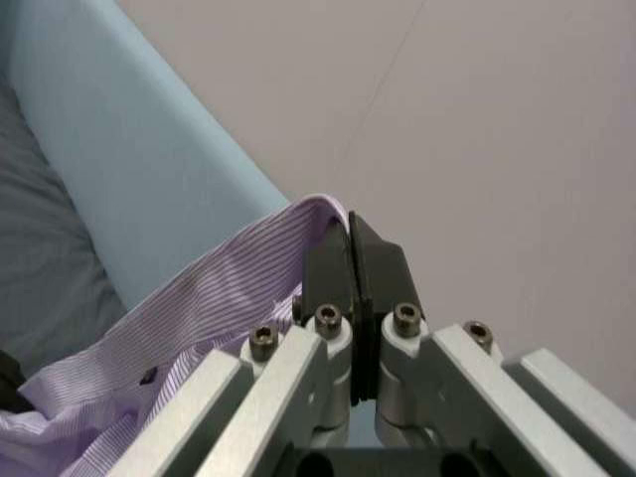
So how much further back is the spot at [404, 68] than the spot at [631, 124], then?
(a) 0.17 meters
(b) 0.09 meters
(c) 0.05 meters
(d) 0.29 meters
Answer: (a)
Taking depth into account, what's the distance between the spot at [46, 298] and the spot at [268, 41]?
(a) 0.66 meters
(b) 0.95 meters
Answer: (a)
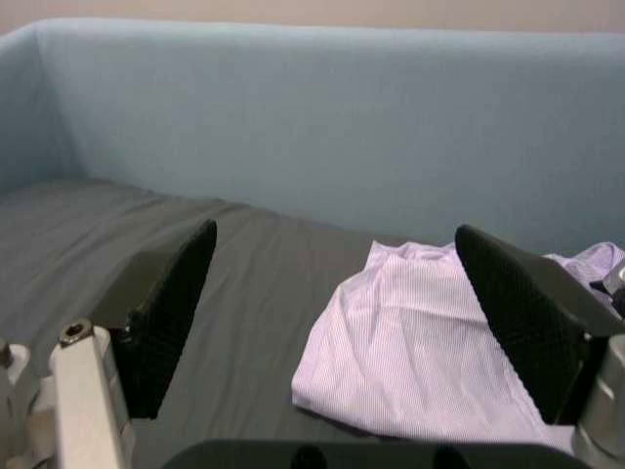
So how much further back is the spot at [51, 98] than the spot at [182, 392], then?
(a) 0.22 meters
(b) 0.62 meters
(c) 0.37 meters
(d) 0.13 meters
Answer: (b)
Taking depth into account, what's the distance between the spot at [182, 392] and the spot at [261, 334]?
(a) 0.13 meters
(b) 0.07 meters
Answer: (a)
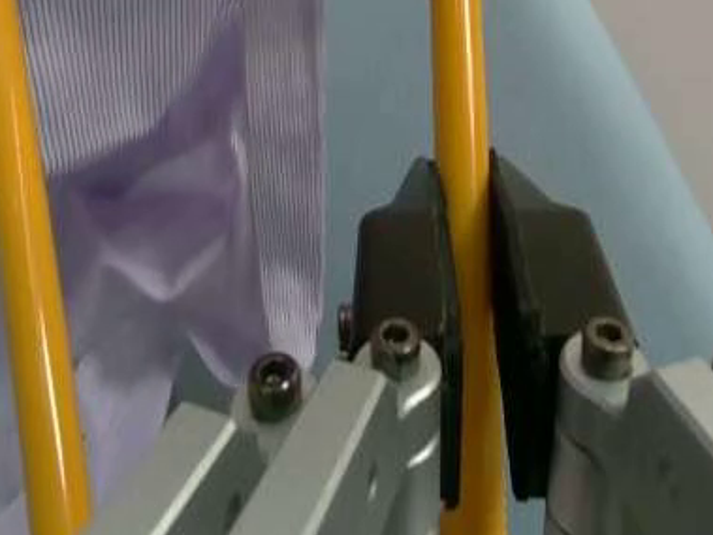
So how much further back is the spot at [702, 179] than the spot at [565, 48], then?
(a) 0.27 meters
(b) 0.07 meters
(c) 0.14 meters
(d) 0.52 meters
Answer: (b)
Taking depth into account, what's the distance between the spot at [348, 70] and the spot at [565, 48]?
(a) 0.30 meters
(b) 0.49 meters
(c) 0.18 meters
Answer: (c)
